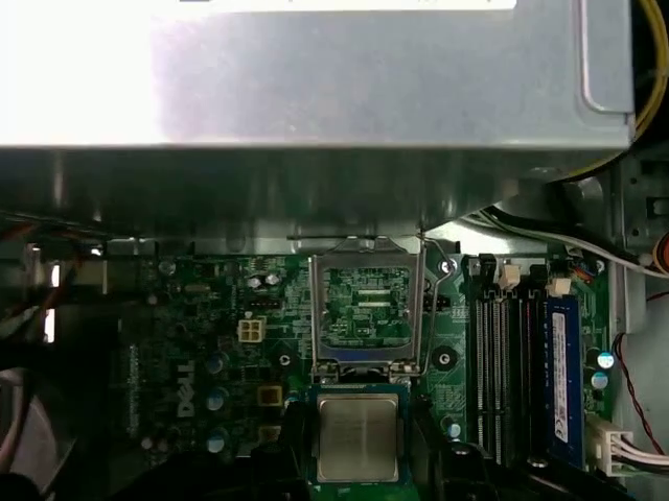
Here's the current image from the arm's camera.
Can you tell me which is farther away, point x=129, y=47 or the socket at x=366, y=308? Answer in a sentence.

Between the socket at x=366, y=308 and point x=129, y=47, the one that lies farther from the camera is the socket at x=366, y=308.

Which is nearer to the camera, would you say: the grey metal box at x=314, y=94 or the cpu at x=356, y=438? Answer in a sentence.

Of the cpu at x=356, y=438 and the grey metal box at x=314, y=94, the one nearer the lens is the grey metal box.

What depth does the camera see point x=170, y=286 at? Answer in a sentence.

In camera coordinates, point x=170, y=286 has a depth of 19.5 centimetres.

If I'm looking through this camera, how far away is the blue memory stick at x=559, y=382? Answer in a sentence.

From the lens, the blue memory stick at x=559, y=382 is about 17.5 centimetres away.

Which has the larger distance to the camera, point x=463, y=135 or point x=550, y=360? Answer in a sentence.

Of point x=463, y=135 and point x=550, y=360, the one farther from the camera is point x=550, y=360.

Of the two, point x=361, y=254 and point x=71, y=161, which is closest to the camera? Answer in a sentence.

Looking at point x=361, y=254 and point x=71, y=161, what sits nearer the lens is point x=71, y=161.

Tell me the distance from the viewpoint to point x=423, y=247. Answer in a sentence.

The depth at point x=423, y=247 is 17.0 centimetres.

